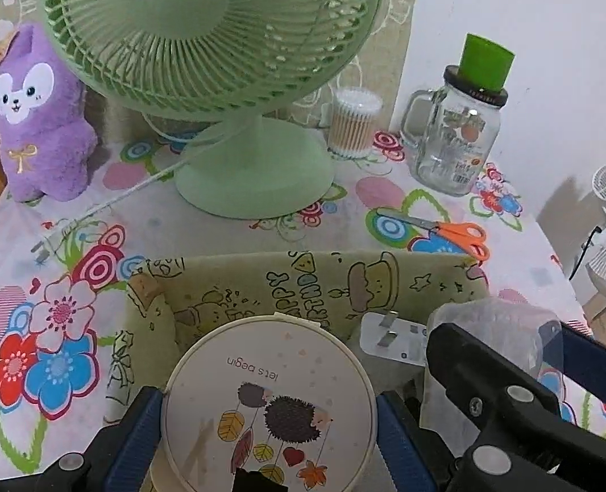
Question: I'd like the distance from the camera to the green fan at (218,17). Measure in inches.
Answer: Maybe 6in.

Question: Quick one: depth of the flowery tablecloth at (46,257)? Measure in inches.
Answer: I'd say 11in.

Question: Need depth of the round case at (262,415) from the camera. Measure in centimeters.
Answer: I'd say 10cm.

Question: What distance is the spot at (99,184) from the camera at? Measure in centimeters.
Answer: Maybe 36cm.

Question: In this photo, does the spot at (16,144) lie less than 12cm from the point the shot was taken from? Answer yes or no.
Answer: no

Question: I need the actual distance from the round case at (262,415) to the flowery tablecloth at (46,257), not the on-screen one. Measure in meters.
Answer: Just about 0.31m.

